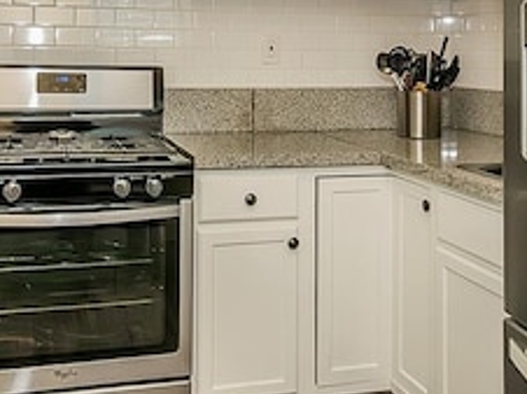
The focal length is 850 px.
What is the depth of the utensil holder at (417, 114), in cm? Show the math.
Endpoints: (419, 87), (419, 141)
Physical span ≈ 20.0 cm
Apparent span = 141 − 87 = 54 px
Depth = focal length × physical span / apparent span = 850 × 20.0 / 54 = 314.8 cm
